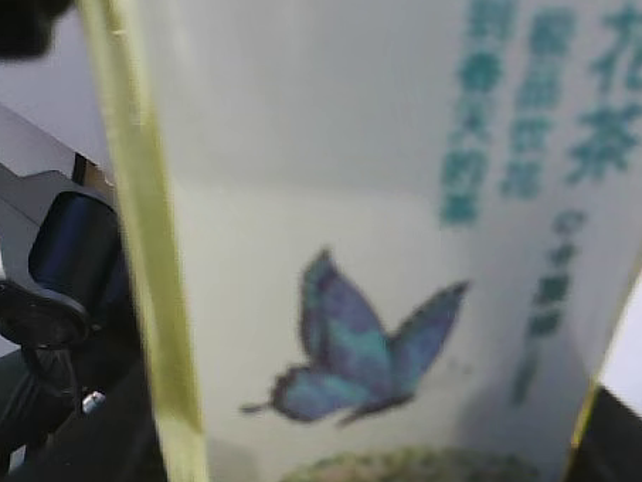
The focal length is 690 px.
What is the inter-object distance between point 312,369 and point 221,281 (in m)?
0.013

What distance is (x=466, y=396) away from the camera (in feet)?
0.233

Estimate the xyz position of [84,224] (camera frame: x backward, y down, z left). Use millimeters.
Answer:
(-508, -12, 168)

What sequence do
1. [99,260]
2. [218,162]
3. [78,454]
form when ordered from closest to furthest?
[218,162] → [78,454] → [99,260]

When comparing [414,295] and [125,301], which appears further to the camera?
[125,301]

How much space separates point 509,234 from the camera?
0.195 feet

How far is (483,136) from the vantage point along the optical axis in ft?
0.177

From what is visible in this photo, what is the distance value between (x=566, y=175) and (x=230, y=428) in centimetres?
4.2

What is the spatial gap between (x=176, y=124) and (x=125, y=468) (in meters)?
0.041

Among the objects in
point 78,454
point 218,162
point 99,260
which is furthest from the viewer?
point 99,260

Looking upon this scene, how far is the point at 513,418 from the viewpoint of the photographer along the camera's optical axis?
73 millimetres

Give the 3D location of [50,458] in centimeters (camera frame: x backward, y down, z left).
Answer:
(-8.1, 2.4, 3.0)

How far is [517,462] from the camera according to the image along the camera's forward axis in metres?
0.077

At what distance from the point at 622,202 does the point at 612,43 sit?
0.015 meters

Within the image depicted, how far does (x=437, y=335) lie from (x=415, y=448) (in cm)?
1.6

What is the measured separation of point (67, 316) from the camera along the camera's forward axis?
46.9 centimetres

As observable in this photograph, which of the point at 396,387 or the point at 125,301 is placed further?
the point at 125,301

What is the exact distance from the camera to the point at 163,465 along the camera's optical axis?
0.084m

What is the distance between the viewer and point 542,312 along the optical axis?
2.57 inches

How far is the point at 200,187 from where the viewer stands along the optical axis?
5.7 cm

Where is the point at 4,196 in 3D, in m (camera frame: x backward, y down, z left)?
(-0.490, -0.031, 0.215)

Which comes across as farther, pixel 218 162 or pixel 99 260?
pixel 99 260
